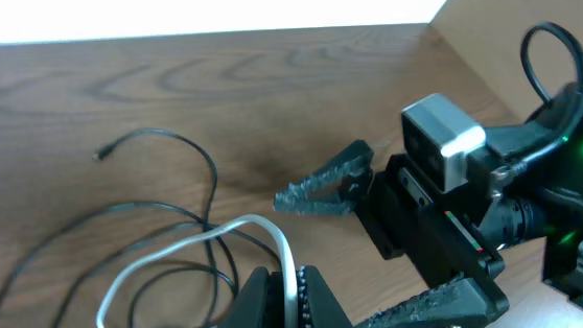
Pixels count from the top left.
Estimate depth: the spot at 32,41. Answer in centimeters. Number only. 45.0
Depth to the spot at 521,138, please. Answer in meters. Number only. 0.170
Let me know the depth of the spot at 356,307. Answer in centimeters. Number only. 41.4
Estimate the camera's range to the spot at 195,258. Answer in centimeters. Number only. 37.5
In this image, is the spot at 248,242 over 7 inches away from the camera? yes
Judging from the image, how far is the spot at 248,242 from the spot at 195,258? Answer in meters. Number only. 0.064
